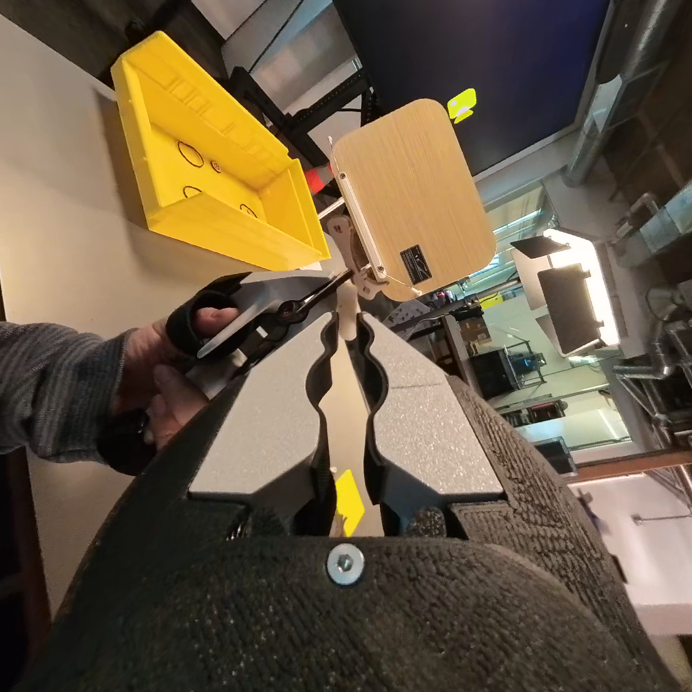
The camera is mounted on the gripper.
Looking through the camera, the surface at (519, 125) is about 1.8 m away.
A straight line from the surface at (519, 125) to the surface at (680, 420) would be 4.7 m long.
Looking through the camera, the surface at (21, 59) is about 0.3 m away.
The surface at (680, 420) is at a depth of 4.1 m.
Taking depth into account, the surface at (425, 533) and the surface at (673, 315) are 5.4 m apart.
Between the surface at (673, 315) and the surface at (280, 391), the one lying at greater depth is the surface at (673, 315).
Looking through the camera, the surface at (544, 41) is about 1.4 m away.
